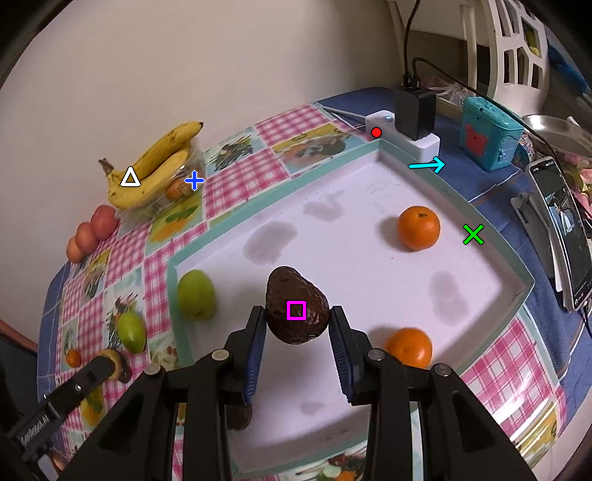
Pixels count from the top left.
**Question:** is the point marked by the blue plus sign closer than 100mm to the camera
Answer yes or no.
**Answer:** no

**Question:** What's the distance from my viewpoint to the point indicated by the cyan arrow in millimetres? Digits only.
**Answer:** 233

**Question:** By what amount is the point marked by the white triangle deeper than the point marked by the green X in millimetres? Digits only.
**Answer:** 142

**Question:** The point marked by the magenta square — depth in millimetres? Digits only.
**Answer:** 105

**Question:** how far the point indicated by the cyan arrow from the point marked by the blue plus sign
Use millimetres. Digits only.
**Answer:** 372

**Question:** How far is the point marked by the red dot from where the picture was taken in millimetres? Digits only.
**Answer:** 281

